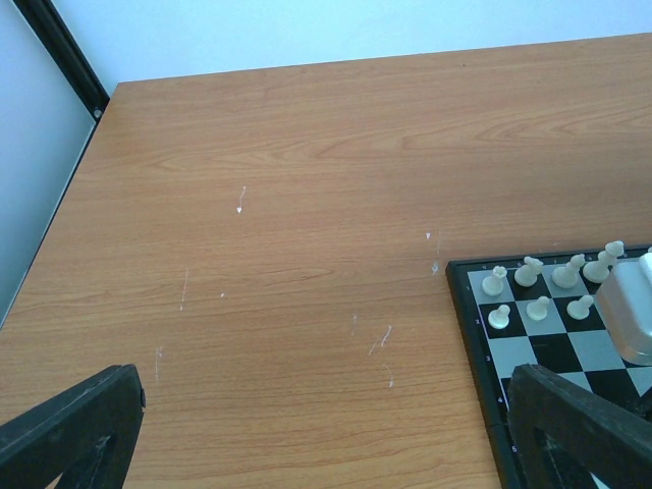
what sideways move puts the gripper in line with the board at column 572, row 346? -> Right: 19.4 cm.
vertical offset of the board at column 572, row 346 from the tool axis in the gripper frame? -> Down: 13.0 cm.
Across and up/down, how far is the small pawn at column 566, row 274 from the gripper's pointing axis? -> Right: 20.6 cm, down: 9.1 cm.
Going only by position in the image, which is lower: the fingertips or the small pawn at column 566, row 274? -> The fingertips.
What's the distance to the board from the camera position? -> 31.0 cm.
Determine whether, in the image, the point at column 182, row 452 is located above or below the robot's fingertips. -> Below.
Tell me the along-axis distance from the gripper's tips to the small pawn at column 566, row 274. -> 22.4 cm.
